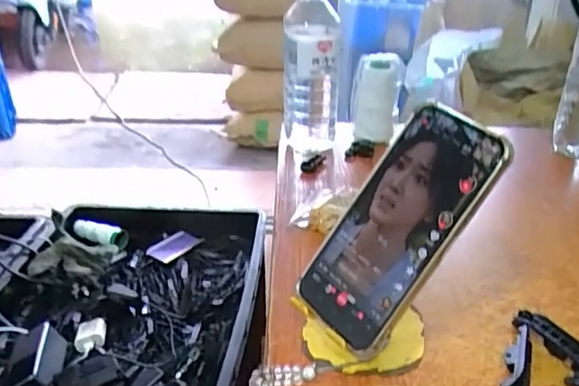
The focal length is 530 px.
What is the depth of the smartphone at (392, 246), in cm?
36.3
